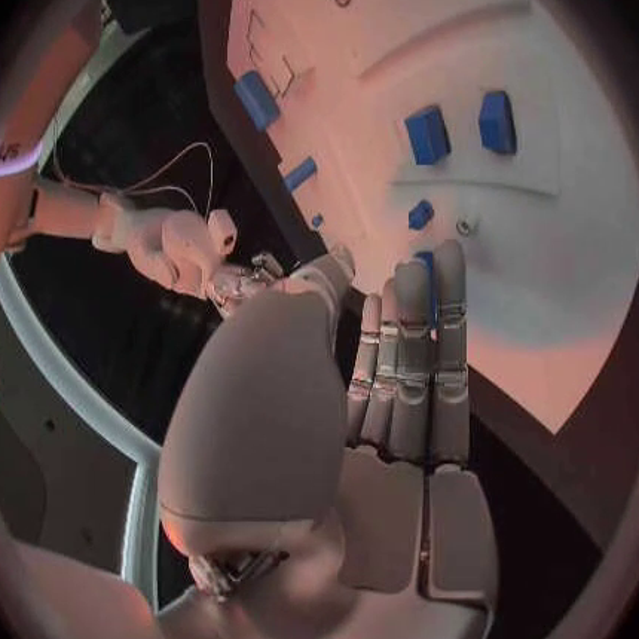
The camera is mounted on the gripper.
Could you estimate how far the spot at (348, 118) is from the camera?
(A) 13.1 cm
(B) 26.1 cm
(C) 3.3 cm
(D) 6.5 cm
A
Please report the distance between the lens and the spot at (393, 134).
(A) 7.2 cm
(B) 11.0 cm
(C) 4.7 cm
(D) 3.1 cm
B
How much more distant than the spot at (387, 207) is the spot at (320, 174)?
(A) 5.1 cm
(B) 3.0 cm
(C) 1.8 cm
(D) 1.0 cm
A
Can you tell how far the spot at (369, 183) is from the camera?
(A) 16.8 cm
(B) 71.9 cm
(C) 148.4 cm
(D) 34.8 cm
A
